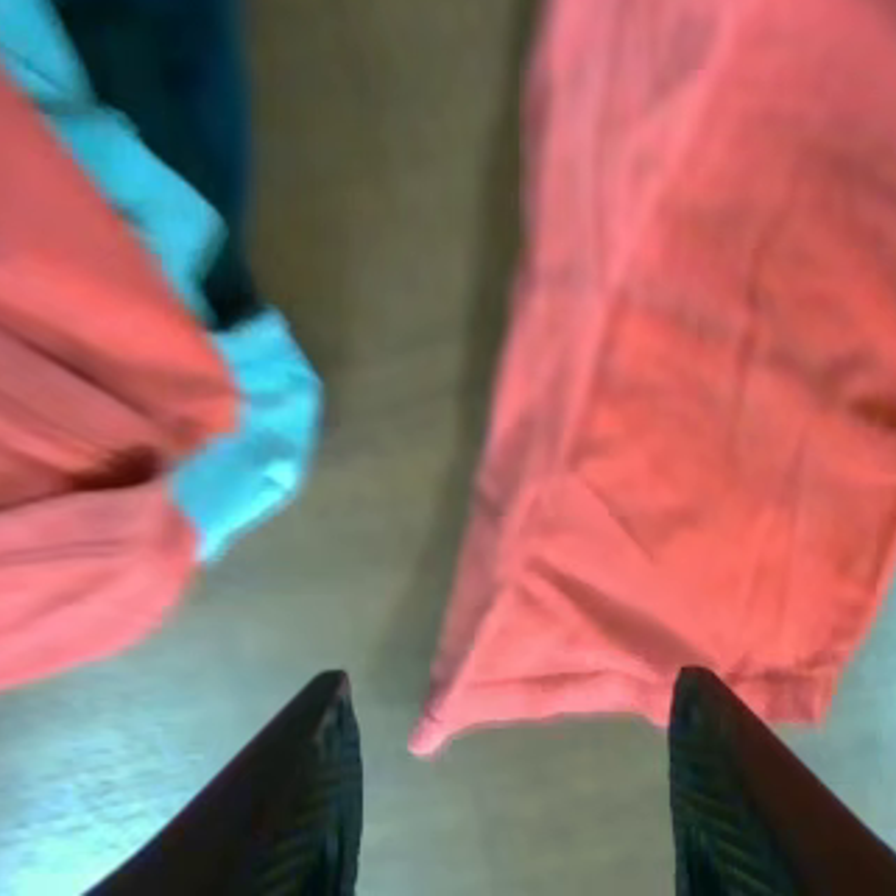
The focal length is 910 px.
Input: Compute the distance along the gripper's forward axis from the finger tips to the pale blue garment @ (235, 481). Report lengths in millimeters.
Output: About 194mm.
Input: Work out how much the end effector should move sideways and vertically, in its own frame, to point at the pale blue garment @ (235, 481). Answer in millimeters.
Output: Left: 98mm, down: 91mm.
